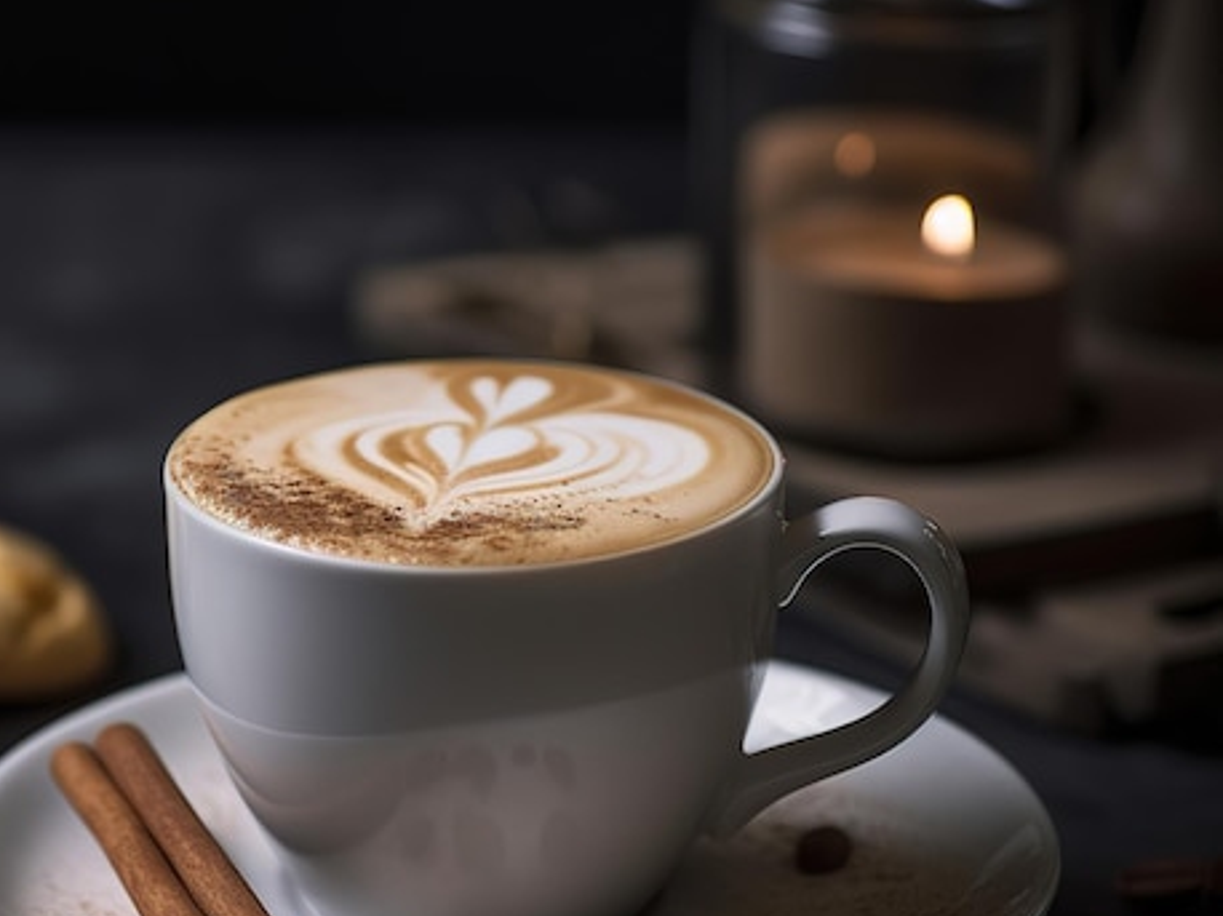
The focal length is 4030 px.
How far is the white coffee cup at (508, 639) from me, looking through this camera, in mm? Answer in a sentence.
From the viewpoint of this photo, the white coffee cup at (508, 639) is 564 mm away.
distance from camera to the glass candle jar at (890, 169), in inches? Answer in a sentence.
The z-distance from the camera to the glass candle jar at (890, 169) is 33.8 in.
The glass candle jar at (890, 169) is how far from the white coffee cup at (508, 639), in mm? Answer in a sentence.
The white coffee cup at (508, 639) and the glass candle jar at (890, 169) sit about 321 mm from each other.
